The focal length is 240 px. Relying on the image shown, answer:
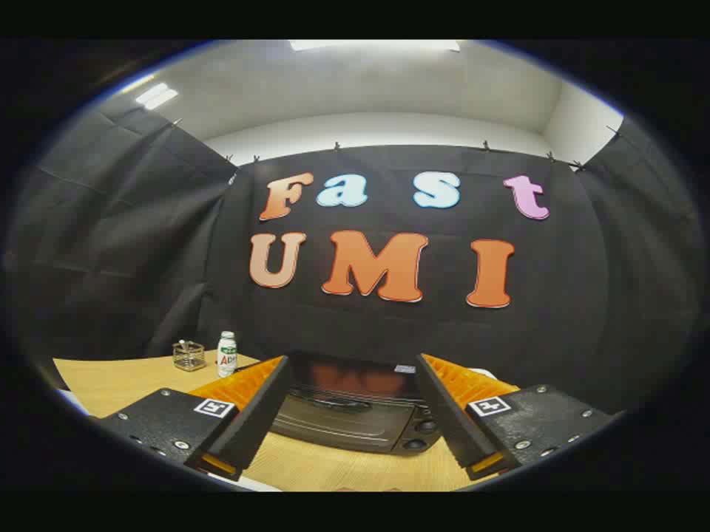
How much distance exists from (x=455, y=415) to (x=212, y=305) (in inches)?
47.07

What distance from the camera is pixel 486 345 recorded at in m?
0.65

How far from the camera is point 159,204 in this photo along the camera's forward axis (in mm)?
792

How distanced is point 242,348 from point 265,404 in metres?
1.01

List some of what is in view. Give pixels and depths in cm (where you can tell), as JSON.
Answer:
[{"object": "small glass jar", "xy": [188, 355]}, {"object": "wooden table", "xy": [120, 384]}, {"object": "white bottle", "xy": [228, 354], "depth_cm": 58.8}, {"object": "dark toaster oven", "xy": [349, 414]}]

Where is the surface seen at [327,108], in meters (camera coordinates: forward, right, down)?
(1.498, -0.225, -1.468)

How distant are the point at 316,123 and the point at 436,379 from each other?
1.95m

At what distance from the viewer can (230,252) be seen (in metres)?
1.03

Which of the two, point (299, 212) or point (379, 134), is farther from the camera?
point (379, 134)

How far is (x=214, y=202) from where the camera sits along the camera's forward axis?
1107mm

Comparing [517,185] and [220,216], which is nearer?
[517,185]

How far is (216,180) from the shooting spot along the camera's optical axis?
110.3 cm

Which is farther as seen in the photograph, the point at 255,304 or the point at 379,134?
the point at 379,134

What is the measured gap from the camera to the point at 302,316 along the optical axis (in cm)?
85.0

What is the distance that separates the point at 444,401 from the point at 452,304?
69.3 centimetres

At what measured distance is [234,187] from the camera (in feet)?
3.69

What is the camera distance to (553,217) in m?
0.66

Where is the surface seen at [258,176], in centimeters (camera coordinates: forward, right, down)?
(109.6, -50.7, -54.5)
